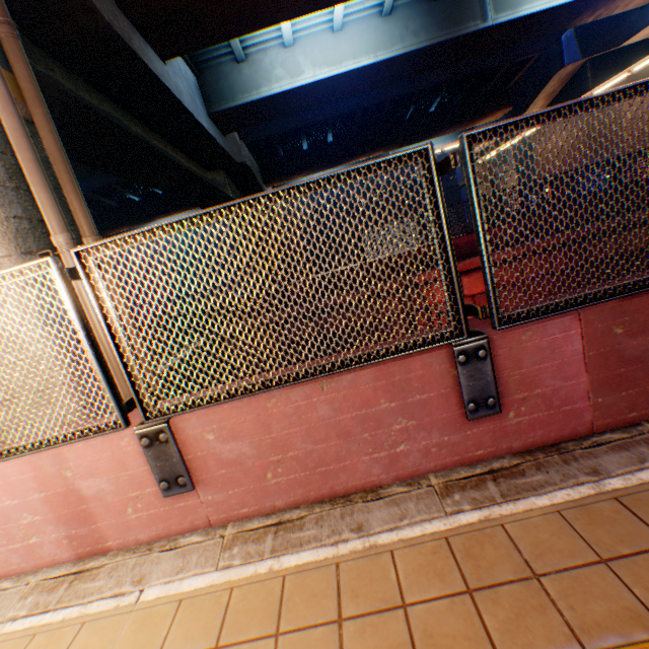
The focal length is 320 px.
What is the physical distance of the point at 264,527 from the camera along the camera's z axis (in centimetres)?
242

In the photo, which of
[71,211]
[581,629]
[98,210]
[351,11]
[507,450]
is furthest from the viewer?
[98,210]

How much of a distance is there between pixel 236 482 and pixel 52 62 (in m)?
8.82

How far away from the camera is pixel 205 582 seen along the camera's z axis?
85.0 inches

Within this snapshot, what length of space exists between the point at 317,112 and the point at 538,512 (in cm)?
2165

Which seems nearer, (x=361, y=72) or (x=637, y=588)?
(x=637, y=588)

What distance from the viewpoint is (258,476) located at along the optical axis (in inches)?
98.0

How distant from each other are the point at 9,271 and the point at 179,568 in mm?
2255

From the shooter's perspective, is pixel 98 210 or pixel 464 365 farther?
pixel 98 210

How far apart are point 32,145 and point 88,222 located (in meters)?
0.98

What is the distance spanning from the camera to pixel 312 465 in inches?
97.3

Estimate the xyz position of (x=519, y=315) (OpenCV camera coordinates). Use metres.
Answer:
(1.25, -0.06, 2.07)

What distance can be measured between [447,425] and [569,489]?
2.61 feet

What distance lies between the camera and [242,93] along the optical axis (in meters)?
11.8

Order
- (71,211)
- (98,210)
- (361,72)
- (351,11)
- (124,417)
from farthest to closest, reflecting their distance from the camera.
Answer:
(98,210) > (361,72) > (351,11) > (71,211) > (124,417)

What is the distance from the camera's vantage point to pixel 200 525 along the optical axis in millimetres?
2578

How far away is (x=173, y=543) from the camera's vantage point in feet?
8.26

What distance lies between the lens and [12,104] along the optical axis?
12.3ft

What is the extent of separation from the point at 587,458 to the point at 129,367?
10.4 feet

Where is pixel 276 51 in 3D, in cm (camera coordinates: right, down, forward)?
(-171, -969, 1150)

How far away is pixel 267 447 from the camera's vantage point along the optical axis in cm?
244

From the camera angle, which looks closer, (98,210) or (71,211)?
(71,211)

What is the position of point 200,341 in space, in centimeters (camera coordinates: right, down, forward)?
(-477, 64, 1246)
